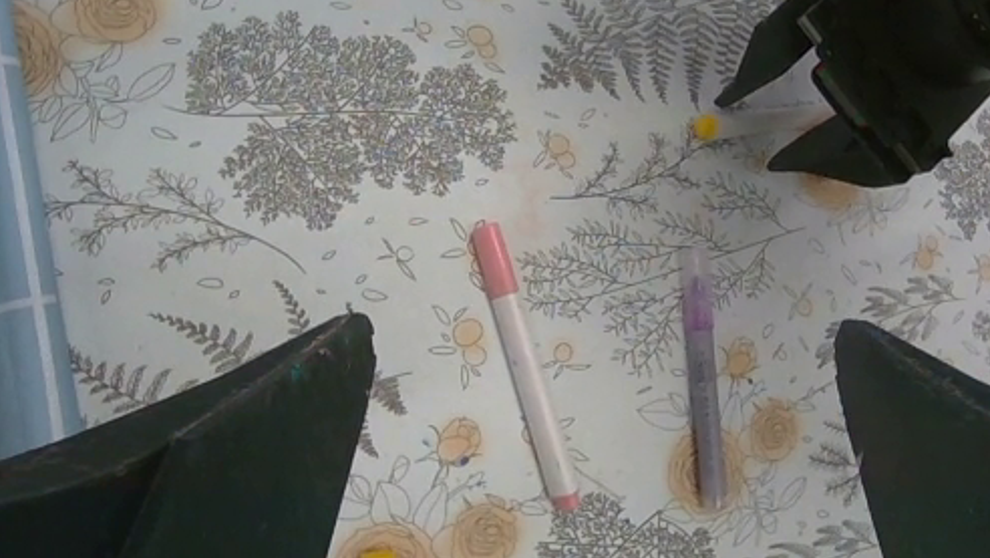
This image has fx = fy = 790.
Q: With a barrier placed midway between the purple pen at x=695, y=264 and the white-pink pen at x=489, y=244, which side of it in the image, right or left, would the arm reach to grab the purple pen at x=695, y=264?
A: Right
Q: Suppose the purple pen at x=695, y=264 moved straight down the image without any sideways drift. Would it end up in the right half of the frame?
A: Yes
